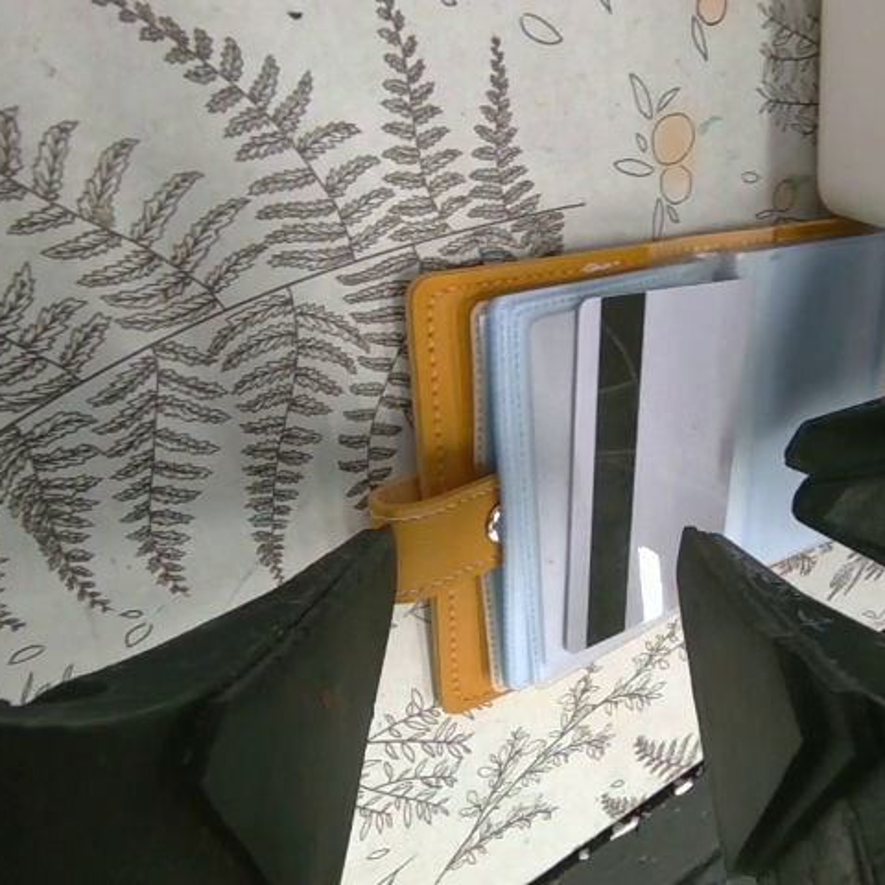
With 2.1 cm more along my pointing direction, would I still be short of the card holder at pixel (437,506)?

No

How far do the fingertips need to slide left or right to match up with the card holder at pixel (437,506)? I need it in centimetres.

2.0 left

